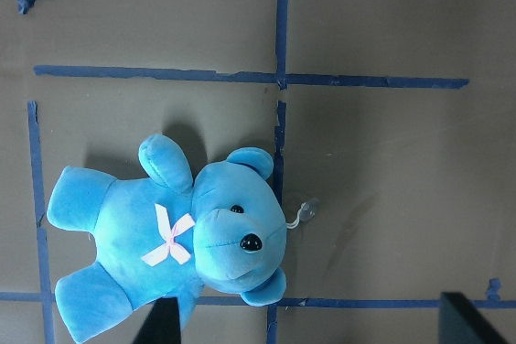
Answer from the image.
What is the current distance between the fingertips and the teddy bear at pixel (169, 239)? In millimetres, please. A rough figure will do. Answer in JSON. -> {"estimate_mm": 242}
